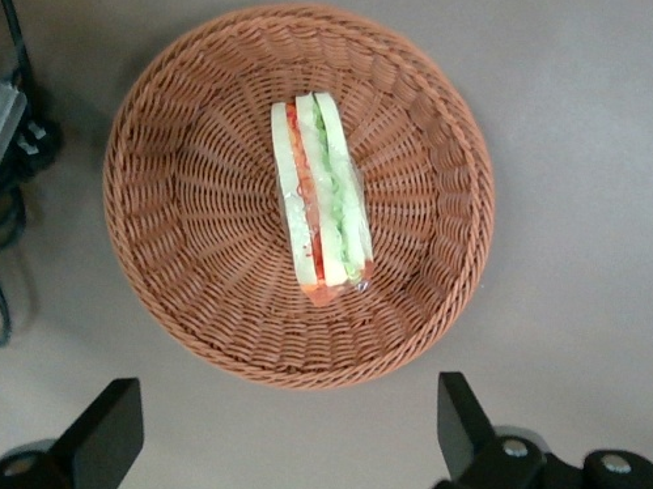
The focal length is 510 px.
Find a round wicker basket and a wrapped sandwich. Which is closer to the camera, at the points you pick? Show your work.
Round wicker basket: pixel (189, 204), depth ≈ 41.9 cm
Wrapped sandwich: pixel (319, 196), depth ≈ 32.4 cm
Depths: 32.4 < 41.9
Answer: wrapped sandwich
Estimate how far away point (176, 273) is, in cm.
41.9
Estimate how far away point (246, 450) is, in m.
0.494
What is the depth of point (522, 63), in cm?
38.4
